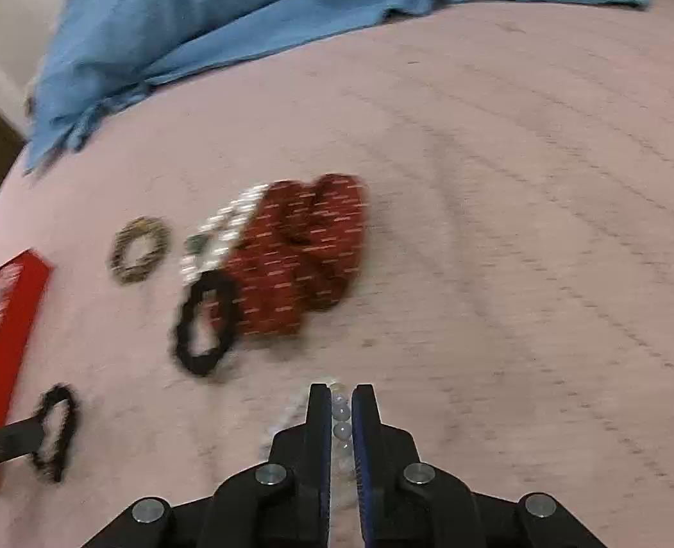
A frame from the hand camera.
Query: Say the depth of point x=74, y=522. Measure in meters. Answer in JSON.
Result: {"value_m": 0.162}
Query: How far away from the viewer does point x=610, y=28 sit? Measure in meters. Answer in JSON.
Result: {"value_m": 0.216}
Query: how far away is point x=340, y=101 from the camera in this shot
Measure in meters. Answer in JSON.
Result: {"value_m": 0.272}
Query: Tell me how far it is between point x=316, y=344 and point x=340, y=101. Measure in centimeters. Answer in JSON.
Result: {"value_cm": 18.7}
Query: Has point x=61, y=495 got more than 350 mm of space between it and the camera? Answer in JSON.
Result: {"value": false}
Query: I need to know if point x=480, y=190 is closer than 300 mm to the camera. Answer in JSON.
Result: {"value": true}
